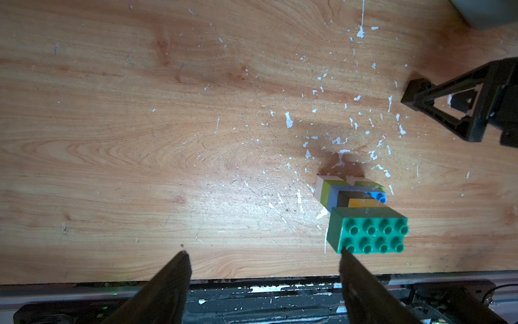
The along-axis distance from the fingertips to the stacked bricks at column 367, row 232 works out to 4.5 cm.
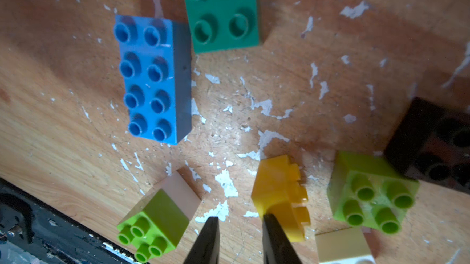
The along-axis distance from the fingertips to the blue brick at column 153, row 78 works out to 3.4 cm.
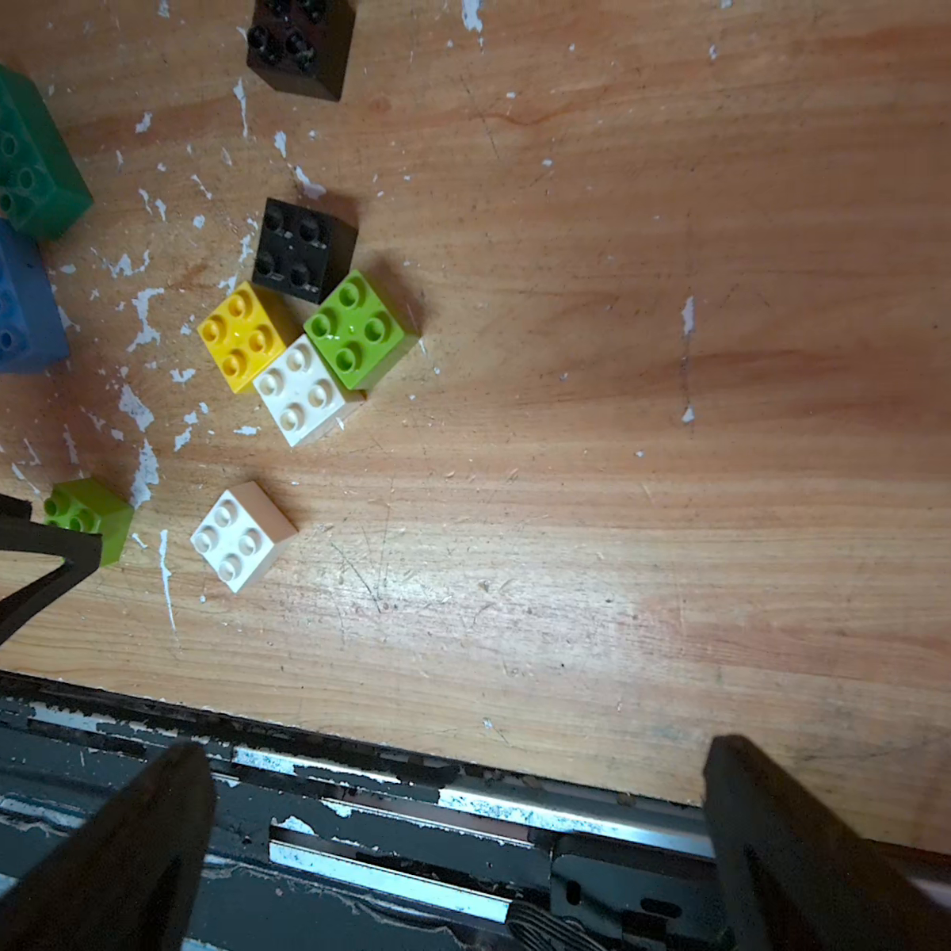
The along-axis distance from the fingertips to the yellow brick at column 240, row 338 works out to 16.2 cm.
